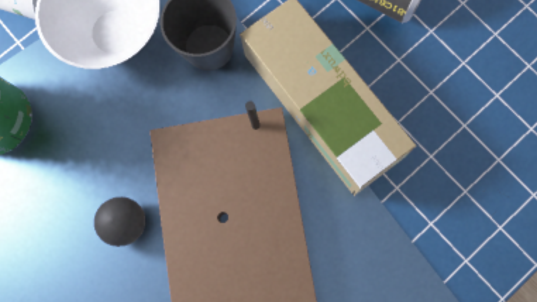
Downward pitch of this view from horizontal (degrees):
78
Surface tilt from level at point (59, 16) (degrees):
57
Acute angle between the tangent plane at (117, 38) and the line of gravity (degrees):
90
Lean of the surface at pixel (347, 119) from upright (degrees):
90
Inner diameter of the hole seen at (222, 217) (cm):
0.9
